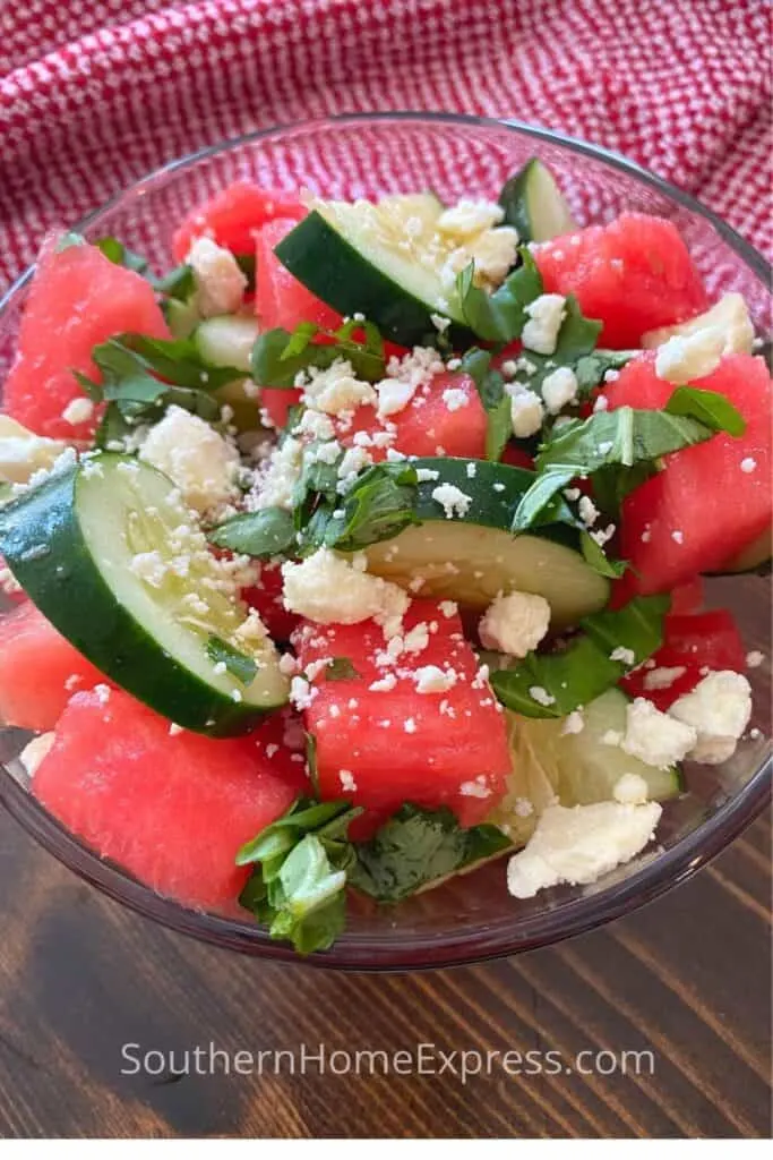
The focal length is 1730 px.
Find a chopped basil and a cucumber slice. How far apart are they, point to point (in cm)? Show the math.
Chopped basil: at (257, 534), depth ≈ 29.2 cm
Cucumber slice: at (488, 546), depth ≈ 28.5 cm
Offset in the image plane ≈ 3.9 cm
Depth offset = 29.2 - 28.5 = 0.7 cm
Total distance = √(offset in the image plane² + depth offset²) = √(3.9² + 0.7²) = 4.0 cm
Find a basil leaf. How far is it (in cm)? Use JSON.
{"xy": [583, 662], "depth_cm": 29.5}
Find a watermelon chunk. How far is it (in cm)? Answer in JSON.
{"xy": [164, 795], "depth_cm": 27.6}
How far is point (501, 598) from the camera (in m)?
0.292
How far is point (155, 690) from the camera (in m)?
0.271
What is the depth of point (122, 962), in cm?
32.5
